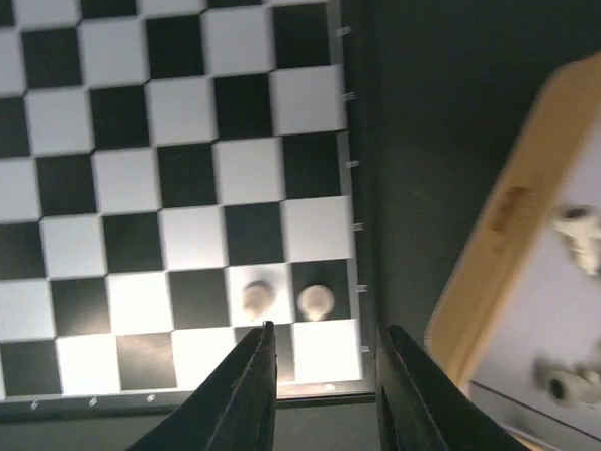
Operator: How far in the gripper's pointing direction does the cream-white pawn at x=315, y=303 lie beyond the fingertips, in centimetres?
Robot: Approximately 8.6 centimetres.
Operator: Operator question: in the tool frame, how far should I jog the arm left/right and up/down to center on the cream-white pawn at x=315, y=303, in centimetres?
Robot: 0.4 centimetres to the left, 5.7 centimetres down.
